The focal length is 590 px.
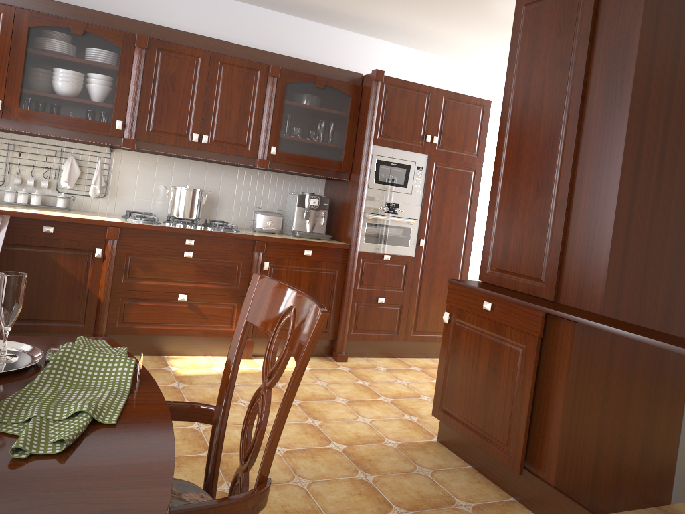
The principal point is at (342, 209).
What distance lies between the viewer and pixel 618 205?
2.27 m

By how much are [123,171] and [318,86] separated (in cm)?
146

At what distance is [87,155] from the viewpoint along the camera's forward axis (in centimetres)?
394

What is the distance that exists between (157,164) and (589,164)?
2.88 metres

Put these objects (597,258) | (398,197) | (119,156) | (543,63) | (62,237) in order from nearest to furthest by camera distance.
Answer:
(597,258) → (543,63) → (62,237) → (119,156) → (398,197)

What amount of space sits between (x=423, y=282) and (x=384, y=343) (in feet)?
1.75

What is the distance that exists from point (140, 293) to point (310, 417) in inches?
52.5

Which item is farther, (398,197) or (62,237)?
(398,197)

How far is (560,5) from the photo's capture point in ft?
8.63

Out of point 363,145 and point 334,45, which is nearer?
point 363,145

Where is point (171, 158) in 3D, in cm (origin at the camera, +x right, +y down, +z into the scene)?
(-120, -36, 417)

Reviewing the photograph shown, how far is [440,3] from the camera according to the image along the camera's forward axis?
12.5 ft

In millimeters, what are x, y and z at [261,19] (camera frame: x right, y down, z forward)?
(-596, -1404, 4375)

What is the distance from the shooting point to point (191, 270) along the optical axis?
3.70m

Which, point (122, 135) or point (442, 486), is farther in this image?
point (122, 135)

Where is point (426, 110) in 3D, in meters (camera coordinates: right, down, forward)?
(0.62, -0.73, 4.35)

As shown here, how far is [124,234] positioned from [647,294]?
9.12 ft

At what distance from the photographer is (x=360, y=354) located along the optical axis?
4.27 m

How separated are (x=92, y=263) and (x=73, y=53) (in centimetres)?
123

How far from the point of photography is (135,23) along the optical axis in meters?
3.60

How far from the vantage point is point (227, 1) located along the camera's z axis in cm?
426

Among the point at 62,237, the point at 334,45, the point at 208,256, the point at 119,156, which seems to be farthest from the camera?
the point at 334,45

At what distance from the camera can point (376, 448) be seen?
2.70 m
